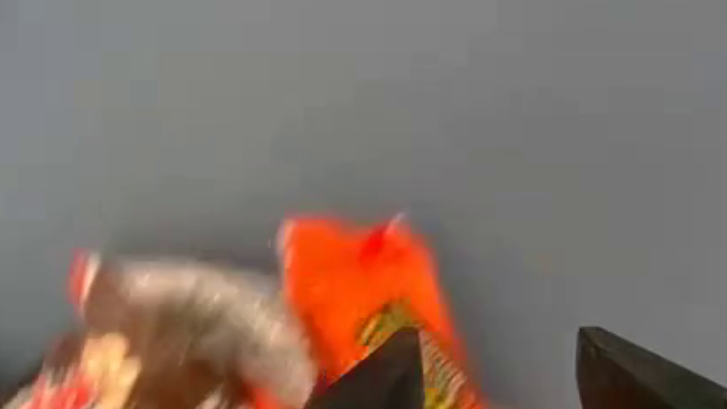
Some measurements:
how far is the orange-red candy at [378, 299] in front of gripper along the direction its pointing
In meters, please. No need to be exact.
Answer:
0.02
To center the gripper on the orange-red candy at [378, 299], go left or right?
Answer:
left
